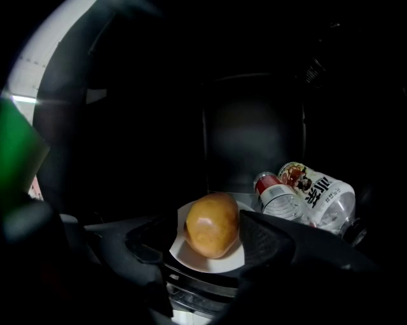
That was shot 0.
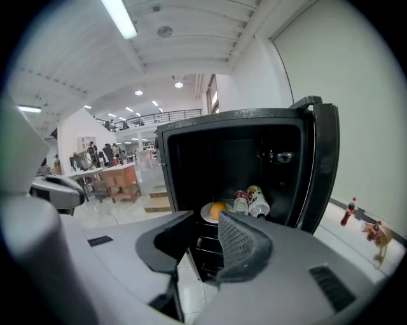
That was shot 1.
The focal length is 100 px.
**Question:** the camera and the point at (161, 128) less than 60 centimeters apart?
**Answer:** yep

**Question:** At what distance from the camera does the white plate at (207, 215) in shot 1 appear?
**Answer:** roughly 40.1 centimeters

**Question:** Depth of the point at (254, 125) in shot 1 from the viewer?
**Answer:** roughly 18.8 centimeters

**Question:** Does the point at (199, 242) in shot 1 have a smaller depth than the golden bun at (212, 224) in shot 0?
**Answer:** nope

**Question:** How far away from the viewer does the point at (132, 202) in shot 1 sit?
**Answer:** roughly 183.4 centimeters

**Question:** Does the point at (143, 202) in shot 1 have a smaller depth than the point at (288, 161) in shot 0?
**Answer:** nope

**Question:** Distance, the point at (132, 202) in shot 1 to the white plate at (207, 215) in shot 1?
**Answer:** roughly 231.8 centimeters

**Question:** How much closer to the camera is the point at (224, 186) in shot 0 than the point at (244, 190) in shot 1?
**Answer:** 22.5 centimeters

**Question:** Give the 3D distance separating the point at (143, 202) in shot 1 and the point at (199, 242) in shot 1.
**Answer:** roughly 205.8 centimeters

